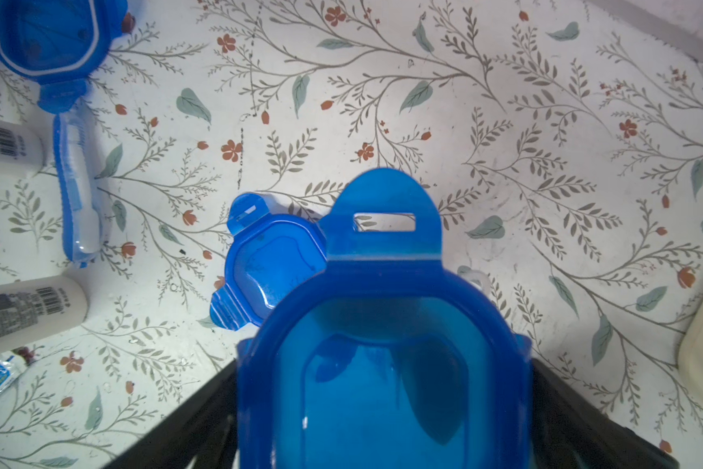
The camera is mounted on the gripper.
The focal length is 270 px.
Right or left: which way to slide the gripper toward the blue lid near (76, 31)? left
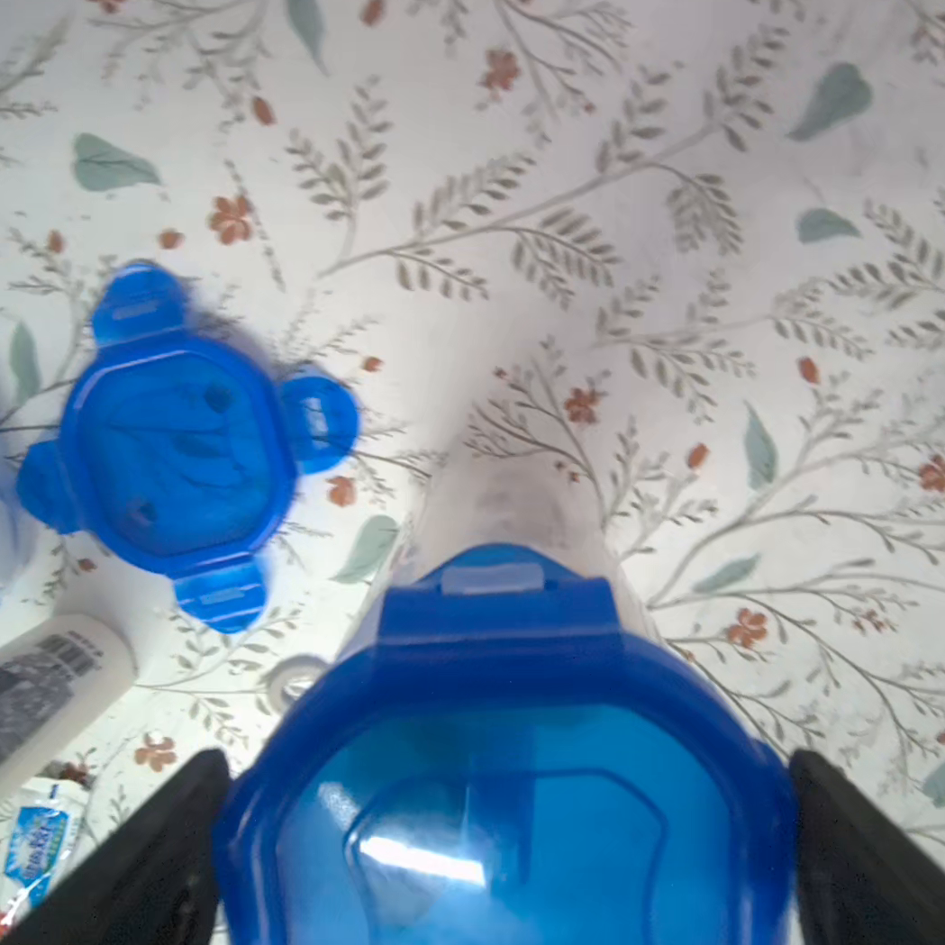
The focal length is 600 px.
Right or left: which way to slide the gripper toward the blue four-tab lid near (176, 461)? left
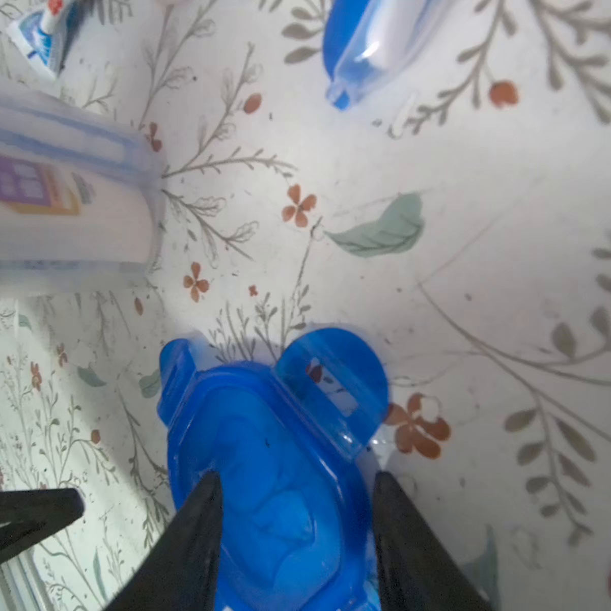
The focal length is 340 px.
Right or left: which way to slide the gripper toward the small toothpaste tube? left
